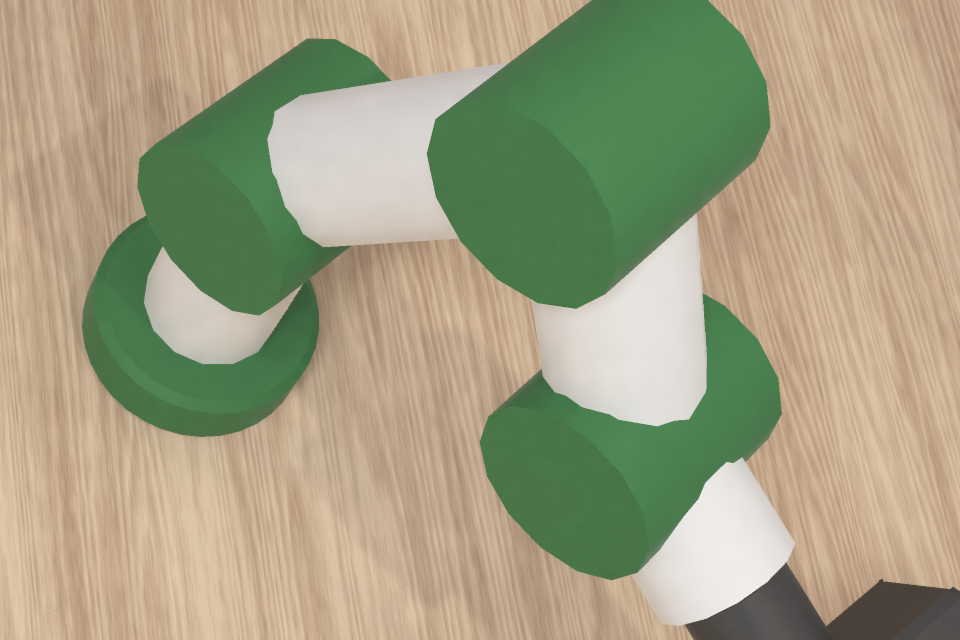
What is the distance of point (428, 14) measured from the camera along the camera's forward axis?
1102mm

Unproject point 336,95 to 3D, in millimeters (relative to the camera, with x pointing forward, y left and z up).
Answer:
(792, 54, 84)

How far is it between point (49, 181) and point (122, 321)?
0.096m

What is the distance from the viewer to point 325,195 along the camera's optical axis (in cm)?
77.7

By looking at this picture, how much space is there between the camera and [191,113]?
102.5 cm

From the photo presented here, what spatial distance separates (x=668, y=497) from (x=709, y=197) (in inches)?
4.64

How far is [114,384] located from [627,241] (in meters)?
0.345

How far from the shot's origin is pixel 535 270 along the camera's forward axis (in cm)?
69.5

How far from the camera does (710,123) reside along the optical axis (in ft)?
2.237

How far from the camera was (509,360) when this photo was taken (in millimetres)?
1029

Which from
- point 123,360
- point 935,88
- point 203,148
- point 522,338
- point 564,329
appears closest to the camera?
point 564,329

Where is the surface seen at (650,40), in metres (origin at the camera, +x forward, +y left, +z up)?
(0.679, -0.055, 0.090)

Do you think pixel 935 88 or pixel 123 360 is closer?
pixel 123 360

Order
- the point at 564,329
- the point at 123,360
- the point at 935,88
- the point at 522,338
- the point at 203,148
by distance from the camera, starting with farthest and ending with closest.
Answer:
the point at 935,88 > the point at 522,338 > the point at 123,360 > the point at 203,148 > the point at 564,329

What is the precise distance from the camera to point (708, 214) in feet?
3.646

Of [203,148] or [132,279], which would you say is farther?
[132,279]

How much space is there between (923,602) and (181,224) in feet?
1.068

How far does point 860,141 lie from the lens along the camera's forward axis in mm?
1171

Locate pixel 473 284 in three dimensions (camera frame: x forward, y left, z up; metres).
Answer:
(1.041, 0.003, 0.017)

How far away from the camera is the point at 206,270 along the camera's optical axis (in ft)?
2.757

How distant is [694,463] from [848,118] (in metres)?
0.459

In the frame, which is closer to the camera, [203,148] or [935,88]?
[203,148]

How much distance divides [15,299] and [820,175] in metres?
0.447
